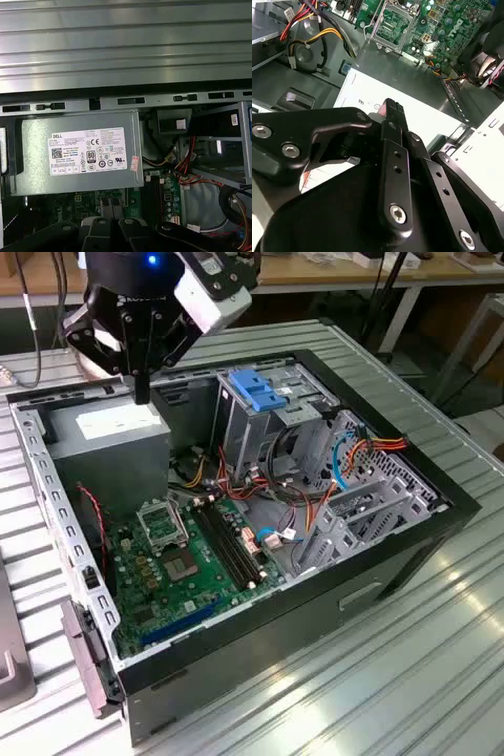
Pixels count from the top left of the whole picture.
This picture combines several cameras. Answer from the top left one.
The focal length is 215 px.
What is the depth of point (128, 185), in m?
0.215
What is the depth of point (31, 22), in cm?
38.2
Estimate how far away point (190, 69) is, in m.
0.387
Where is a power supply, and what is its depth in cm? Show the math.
Pixel: (80, 150)
Edge pixels: (23, 156), (140, 147)
Apparent span = √((140 - 23)² + (156 - 147)²) = 117 px
Actual span ≈ 11.8 cm
Depth = focal length × actual span / apparent span = 215 × 11.8 / 117 = 21.7 cm
